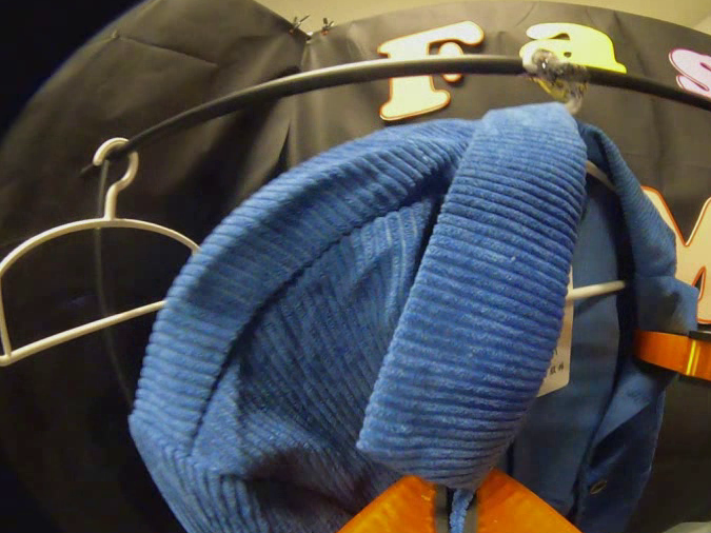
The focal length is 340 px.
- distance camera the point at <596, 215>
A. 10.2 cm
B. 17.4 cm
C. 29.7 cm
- B. 17.4 cm
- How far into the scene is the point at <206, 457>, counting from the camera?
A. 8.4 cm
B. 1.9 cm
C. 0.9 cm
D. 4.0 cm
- A. 8.4 cm
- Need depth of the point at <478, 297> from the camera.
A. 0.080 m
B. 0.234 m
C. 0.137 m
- A. 0.080 m
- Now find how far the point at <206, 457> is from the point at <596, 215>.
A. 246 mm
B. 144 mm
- A. 246 mm
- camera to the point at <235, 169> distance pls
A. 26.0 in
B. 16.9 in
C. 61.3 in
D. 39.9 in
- A. 26.0 in
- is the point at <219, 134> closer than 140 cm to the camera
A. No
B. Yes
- B. Yes
